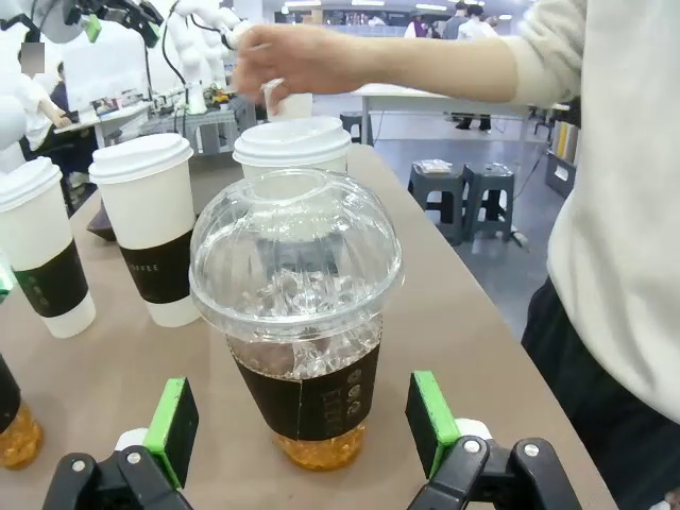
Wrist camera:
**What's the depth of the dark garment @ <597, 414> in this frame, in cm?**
Close to 30.5 cm.

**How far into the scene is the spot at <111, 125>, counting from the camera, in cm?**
Its depth is about 199.5 cm.

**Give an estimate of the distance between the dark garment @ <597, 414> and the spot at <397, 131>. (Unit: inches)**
roughly 180.3 in

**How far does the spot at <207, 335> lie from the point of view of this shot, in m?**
Somewhere near 0.332 m.

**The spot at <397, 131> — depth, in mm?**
It's roughly 4489 mm from the lens.

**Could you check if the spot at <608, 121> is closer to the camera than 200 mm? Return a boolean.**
false

